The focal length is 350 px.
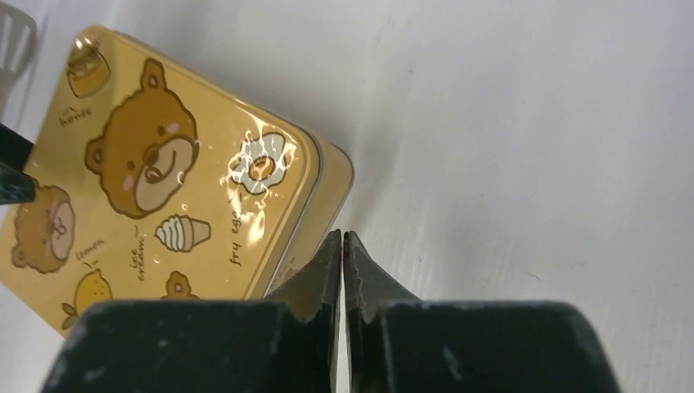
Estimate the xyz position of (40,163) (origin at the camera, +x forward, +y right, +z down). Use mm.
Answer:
(228, -198, -22)

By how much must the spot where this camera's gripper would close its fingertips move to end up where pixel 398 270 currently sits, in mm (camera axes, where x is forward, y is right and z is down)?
(69, 34, 28)

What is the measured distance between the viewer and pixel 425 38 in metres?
0.223

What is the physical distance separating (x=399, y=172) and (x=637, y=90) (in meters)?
0.134

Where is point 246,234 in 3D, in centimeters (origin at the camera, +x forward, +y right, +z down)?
(18.1, -5.0, 1.9)

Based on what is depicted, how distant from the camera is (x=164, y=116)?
19.9 cm

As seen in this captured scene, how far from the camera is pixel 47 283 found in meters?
0.221

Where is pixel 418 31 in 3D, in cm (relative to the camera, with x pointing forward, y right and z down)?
(22.5, 4.7, -10.6)

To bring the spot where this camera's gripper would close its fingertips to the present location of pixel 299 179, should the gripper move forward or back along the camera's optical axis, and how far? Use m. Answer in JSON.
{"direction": "forward", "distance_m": 0.021}

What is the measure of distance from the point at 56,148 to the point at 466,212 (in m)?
0.261

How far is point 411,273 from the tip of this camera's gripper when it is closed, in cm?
8.4

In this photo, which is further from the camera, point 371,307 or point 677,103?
point 677,103

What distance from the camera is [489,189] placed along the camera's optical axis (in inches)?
8.12

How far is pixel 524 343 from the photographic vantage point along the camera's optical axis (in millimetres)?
32

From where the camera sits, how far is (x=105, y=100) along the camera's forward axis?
21.3 cm

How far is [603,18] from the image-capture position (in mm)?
195

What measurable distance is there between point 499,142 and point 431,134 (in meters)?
0.039

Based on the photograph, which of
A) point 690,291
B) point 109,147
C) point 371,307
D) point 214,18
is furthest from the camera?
point 214,18

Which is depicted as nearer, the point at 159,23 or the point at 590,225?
the point at 590,225

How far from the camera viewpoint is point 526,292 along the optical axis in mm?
197

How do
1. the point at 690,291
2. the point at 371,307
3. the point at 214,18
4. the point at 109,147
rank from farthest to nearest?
the point at 214,18 → the point at 109,147 → the point at 690,291 → the point at 371,307

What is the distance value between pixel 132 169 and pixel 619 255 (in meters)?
0.274

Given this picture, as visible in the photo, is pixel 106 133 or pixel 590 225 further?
pixel 106 133

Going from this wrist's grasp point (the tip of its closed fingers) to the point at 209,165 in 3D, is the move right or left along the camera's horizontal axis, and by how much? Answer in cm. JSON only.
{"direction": "left", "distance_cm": 7.1}

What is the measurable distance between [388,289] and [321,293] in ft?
0.053

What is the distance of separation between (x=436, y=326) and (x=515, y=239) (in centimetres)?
19.0

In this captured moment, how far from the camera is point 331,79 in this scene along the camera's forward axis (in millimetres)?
240
